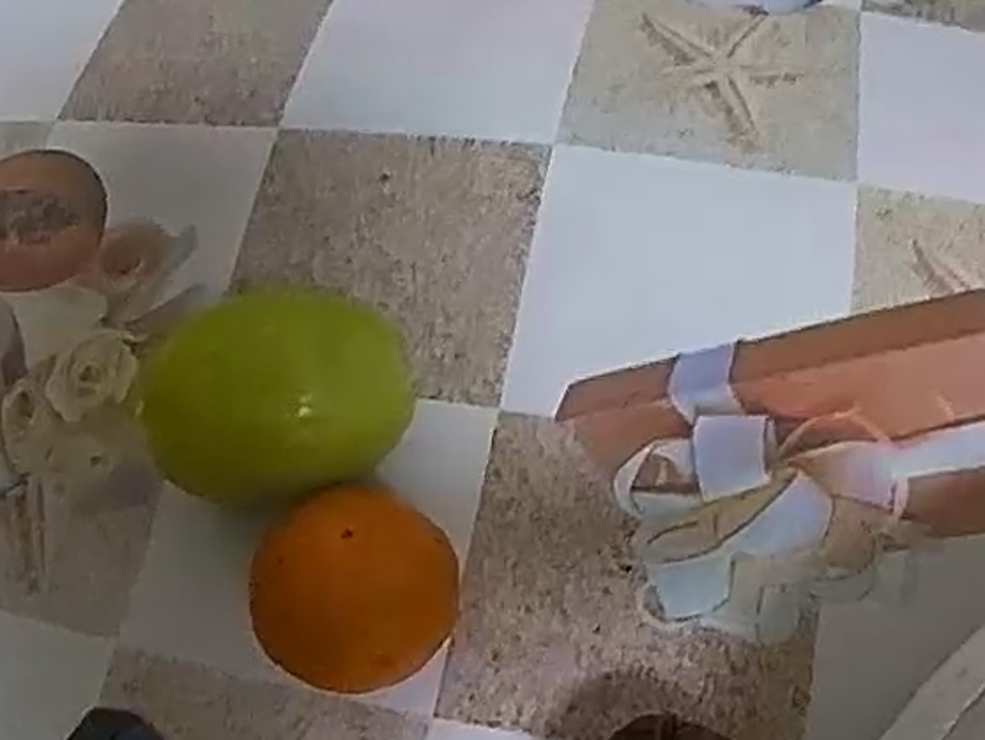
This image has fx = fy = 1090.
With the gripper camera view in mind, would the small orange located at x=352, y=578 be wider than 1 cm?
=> Yes.
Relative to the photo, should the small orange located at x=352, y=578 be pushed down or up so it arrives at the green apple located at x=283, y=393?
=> Up.
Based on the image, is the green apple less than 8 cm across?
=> Yes.
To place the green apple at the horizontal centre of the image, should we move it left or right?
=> Right.
